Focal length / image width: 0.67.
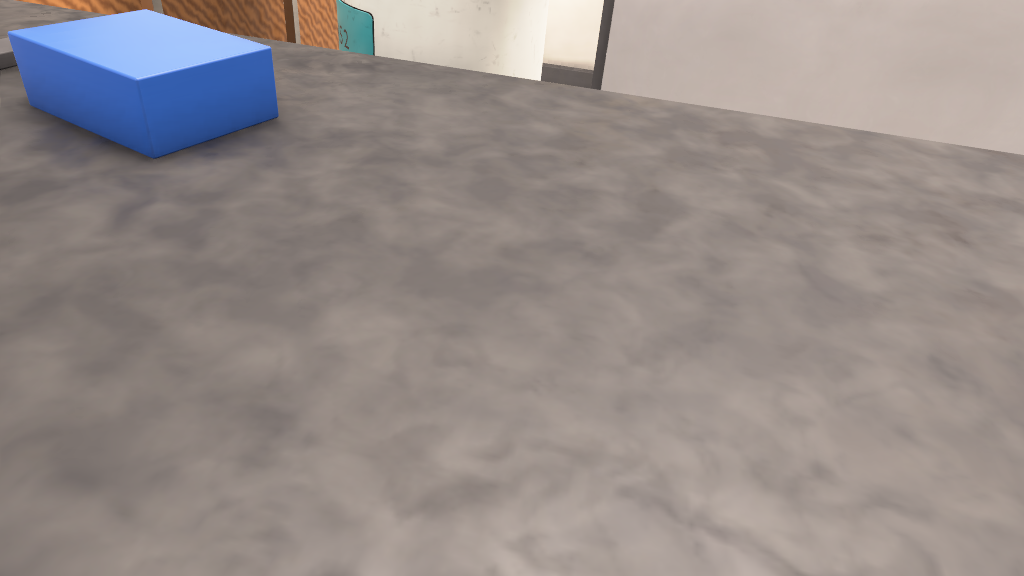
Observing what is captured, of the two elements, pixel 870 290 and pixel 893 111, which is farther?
pixel 893 111

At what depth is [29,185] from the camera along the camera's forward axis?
0.459 m

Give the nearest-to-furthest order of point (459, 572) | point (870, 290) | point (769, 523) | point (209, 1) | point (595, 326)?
point (459, 572)
point (769, 523)
point (595, 326)
point (870, 290)
point (209, 1)

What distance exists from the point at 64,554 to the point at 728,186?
1.590 feet

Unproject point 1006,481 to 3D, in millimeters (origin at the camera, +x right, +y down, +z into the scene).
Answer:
(222, 87, 310)

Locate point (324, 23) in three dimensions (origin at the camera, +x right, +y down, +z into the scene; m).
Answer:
(-0.683, -0.963, 2.511)

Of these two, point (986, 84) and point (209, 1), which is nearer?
point (986, 84)

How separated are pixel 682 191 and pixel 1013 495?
29.9 cm

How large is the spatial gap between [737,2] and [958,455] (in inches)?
57.23

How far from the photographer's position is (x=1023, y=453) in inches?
12.82

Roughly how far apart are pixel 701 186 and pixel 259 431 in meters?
0.387

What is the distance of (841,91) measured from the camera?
159.8 centimetres

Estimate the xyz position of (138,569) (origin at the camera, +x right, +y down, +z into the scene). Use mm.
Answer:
(-131, 98, 241)

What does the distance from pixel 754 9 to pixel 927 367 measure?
1.387 metres

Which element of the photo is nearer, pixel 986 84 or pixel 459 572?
pixel 459 572

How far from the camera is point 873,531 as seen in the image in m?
0.281

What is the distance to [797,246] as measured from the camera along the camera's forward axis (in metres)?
0.477

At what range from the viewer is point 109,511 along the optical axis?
0.850 feet

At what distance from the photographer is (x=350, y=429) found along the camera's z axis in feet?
0.995

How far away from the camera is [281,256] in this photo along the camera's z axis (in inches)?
16.27

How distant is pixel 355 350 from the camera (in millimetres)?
348

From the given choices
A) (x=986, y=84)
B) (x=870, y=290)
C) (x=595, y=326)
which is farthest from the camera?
(x=986, y=84)

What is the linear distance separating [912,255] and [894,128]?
133.9cm
